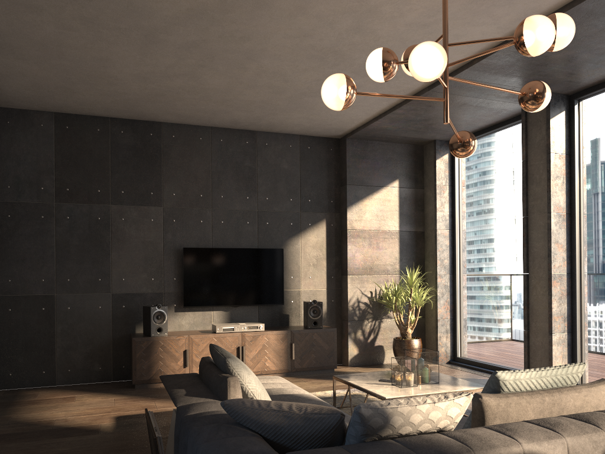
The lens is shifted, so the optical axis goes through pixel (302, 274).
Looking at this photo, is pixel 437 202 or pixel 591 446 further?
pixel 437 202

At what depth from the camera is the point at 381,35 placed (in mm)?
4033

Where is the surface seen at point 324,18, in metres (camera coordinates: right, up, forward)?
(0.16, 1.85, 3.77)

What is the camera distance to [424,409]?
1.98 meters

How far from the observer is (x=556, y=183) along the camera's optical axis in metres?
5.22

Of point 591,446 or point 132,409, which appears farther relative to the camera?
point 132,409

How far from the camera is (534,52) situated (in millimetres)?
2566

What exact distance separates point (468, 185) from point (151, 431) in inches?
210

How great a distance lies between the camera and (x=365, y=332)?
22.8 feet

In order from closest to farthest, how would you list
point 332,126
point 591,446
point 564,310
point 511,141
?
point 591,446
point 564,310
point 511,141
point 332,126

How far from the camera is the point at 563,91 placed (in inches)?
204

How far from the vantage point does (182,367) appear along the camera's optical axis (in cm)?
579

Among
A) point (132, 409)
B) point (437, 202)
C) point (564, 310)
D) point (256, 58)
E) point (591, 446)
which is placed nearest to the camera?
point (591, 446)

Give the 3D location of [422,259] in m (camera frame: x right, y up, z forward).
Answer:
(1.68, 0.21, 7.29)

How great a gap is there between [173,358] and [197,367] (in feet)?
0.96

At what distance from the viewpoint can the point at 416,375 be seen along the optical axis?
13.5 feet

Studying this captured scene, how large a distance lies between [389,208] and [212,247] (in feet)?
8.03

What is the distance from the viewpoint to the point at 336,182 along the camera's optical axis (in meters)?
7.04

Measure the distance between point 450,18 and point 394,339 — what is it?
13.1 feet

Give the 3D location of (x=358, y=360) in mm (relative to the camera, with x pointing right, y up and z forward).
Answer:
(741, -1141, 6923)

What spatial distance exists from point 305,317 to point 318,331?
0.88ft

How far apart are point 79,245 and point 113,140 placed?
1.27 meters

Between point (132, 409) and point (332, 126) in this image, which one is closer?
point (132, 409)
